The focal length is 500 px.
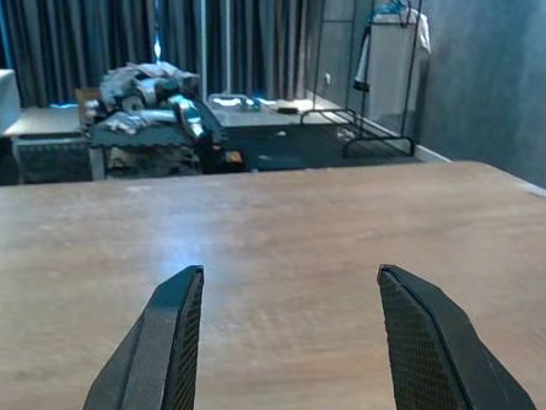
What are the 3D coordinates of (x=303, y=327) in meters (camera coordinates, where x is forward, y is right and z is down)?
(0.360, 0.022, 0.088)

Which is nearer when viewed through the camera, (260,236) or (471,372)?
(471,372)

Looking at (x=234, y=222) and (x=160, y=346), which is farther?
(x=234, y=222)

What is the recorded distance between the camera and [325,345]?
0.341 meters

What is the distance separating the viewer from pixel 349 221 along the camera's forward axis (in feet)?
1.811

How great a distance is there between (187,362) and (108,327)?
29.4cm

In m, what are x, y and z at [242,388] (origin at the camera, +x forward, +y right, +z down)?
(0.297, -0.019, 0.111)

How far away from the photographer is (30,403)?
276 millimetres

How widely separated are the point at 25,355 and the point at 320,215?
13.44 inches

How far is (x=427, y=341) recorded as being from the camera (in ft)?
0.276

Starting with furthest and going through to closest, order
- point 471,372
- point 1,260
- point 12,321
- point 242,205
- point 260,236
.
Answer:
point 242,205 → point 260,236 → point 1,260 → point 12,321 → point 471,372

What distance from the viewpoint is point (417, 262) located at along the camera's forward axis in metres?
0.465

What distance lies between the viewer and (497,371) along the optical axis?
0.077m

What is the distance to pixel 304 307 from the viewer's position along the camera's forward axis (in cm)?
38.5

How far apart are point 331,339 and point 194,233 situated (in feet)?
0.693

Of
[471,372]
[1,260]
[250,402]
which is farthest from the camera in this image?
[1,260]

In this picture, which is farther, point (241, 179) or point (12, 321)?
point (241, 179)

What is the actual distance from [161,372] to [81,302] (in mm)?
338

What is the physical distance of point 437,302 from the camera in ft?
0.296

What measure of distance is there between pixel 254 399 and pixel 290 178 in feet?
1.387

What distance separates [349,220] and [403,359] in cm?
46.3

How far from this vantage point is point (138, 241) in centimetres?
48.7

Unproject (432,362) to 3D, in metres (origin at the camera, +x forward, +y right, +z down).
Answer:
(0.081, 0.026, 0.025)
